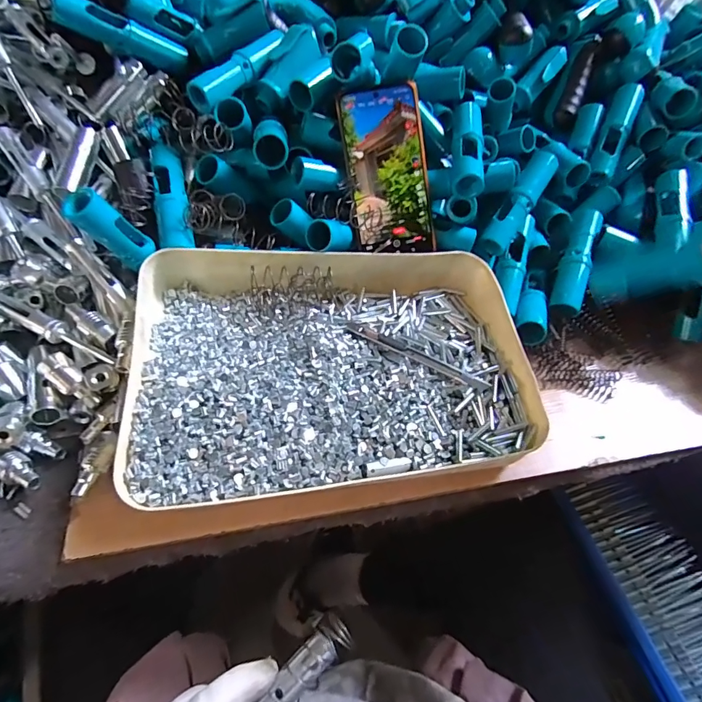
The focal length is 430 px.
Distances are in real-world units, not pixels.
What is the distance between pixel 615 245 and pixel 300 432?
0.384 metres

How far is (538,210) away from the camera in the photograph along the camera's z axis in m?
0.498

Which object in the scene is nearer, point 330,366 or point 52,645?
point 330,366

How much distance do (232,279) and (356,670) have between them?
476mm

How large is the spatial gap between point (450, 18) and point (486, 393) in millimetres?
422

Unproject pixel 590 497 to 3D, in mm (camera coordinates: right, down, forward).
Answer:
(336, 205, 601)

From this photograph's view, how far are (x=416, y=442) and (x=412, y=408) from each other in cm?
3.3

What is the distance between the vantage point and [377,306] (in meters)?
0.446

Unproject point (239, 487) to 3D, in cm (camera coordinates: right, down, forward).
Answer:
(-7.7, 9.4, 29.7)

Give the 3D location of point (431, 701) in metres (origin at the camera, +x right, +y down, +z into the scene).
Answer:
(0.078, 0.339, 0.414)

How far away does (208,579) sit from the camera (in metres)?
0.958

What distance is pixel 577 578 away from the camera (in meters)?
0.620

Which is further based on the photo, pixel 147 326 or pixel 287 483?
pixel 147 326

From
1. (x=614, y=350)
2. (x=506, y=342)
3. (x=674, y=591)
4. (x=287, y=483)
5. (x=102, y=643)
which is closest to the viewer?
(x=287, y=483)

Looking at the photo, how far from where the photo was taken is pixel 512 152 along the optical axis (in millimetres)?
509

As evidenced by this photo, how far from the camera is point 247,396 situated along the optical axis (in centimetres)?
33.6

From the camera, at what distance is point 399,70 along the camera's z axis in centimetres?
39.7

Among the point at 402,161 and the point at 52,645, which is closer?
the point at 402,161

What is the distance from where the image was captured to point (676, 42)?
22.25 inches

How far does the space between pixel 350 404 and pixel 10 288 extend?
31.9cm

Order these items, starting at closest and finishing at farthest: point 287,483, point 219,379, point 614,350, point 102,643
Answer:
point 287,483
point 219,379
point 614,350
point 102,643

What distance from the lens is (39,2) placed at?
41.7 cm

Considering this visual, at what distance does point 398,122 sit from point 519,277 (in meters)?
0.196
